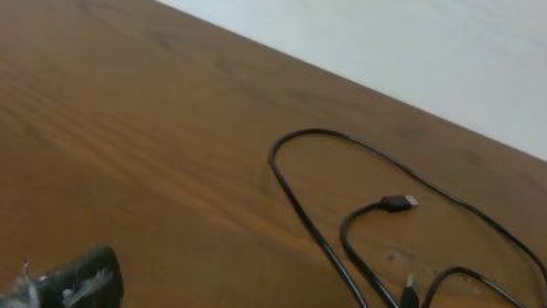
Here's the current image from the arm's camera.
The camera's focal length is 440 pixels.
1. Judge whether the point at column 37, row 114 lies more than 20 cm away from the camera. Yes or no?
yes
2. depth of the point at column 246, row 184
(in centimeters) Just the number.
37.8
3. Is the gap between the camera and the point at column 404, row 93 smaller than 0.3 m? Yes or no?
no
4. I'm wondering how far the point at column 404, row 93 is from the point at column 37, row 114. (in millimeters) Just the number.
435
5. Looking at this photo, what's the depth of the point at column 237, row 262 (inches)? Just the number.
12.3
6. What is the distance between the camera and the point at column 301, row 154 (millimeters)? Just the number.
432
